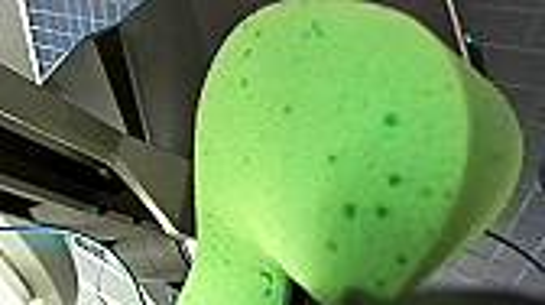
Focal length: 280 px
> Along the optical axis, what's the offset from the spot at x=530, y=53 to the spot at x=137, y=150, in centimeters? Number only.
-13.1
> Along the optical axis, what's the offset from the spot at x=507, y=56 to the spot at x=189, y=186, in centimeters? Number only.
-11.2
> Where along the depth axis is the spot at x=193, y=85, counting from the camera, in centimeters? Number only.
40.2
